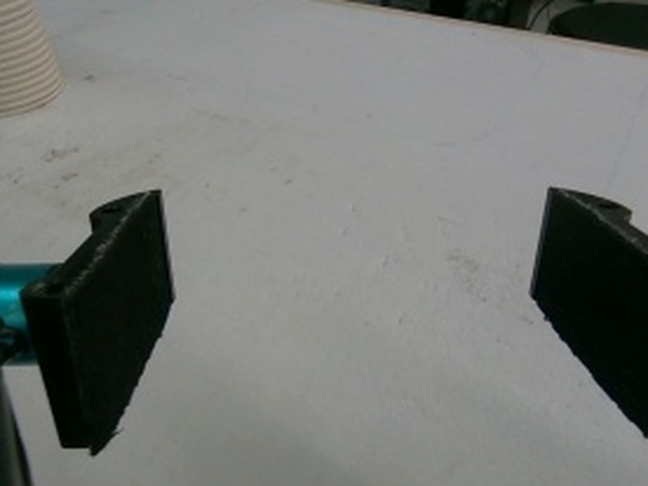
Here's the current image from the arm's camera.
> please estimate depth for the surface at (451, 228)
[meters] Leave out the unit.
0.243
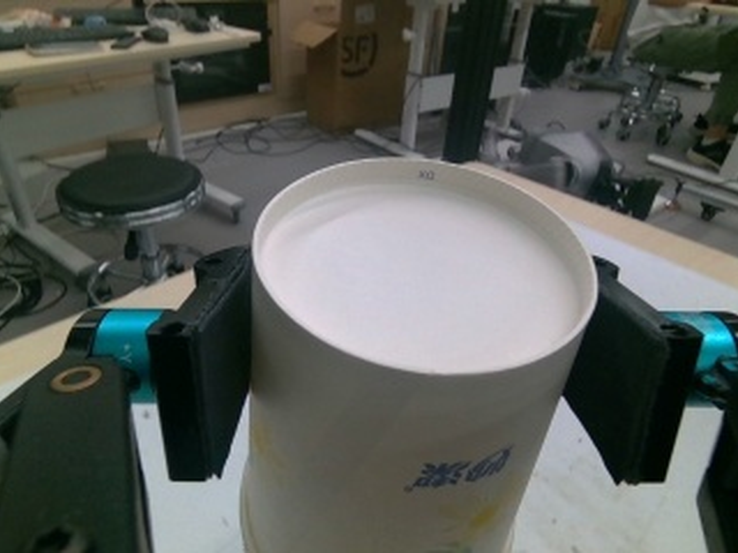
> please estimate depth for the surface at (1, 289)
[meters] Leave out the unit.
1.399
